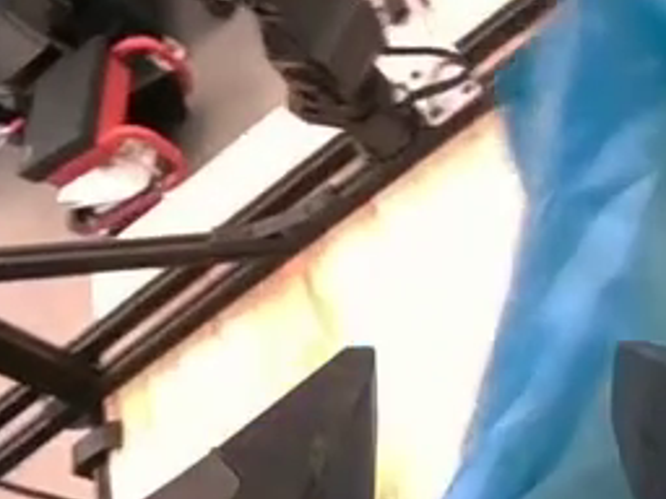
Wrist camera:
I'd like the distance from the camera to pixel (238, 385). 70.0 centimetres
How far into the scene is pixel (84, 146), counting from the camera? 214.8 centimetres
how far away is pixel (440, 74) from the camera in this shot 67.7 centimetres
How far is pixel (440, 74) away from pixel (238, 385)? 30.4 centimetres
